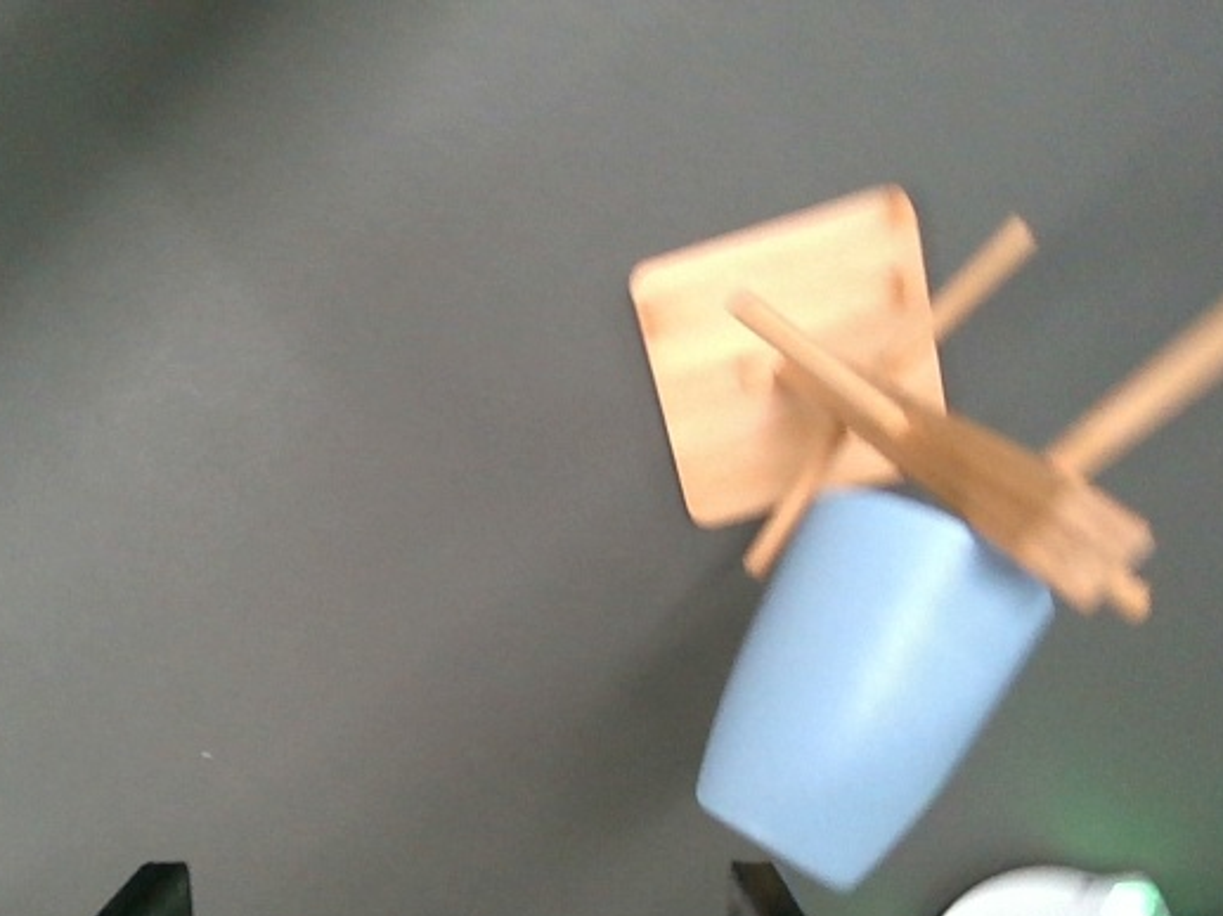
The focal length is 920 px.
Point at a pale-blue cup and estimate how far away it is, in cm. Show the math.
Position in the image: (893, 628)
Opposite edges: (754, 840), (959, 521)
Size in pixels = √((959 − 754)² + (840 − 521)²) = 379 px
Actual size ≈ 10.9 cm
Distance from the camera = focal length × actual size ÷ size in pixels = 920 × 10.9 ÷ 379 = 26.5 cm
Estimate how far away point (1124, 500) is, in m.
0.554
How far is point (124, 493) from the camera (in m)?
0.606
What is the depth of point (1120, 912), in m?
0.611
